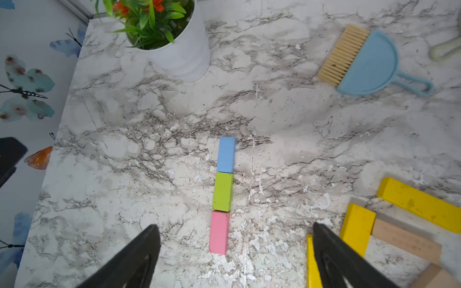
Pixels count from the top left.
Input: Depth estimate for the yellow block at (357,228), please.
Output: 231 mm
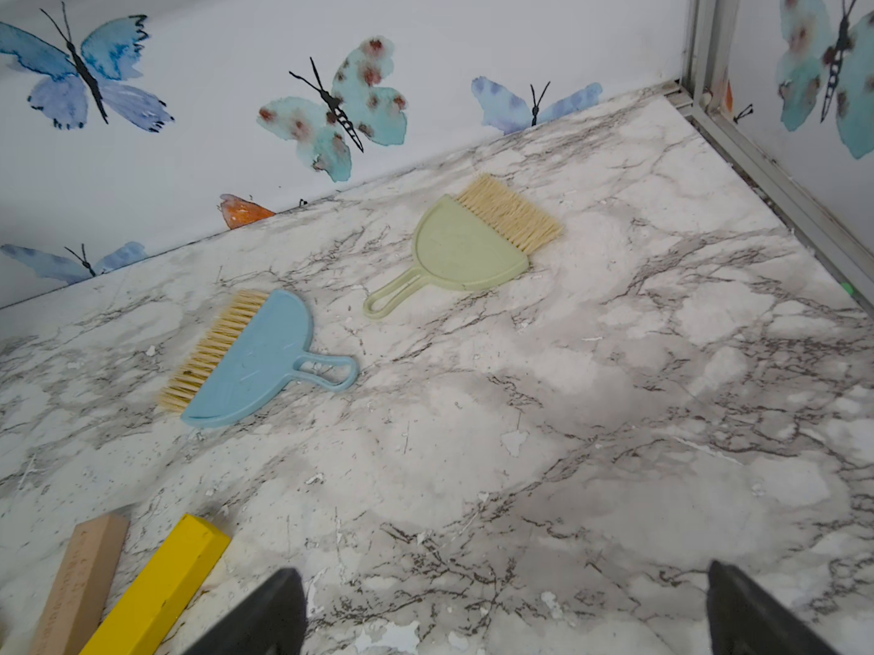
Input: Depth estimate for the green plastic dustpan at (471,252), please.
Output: 331 mm
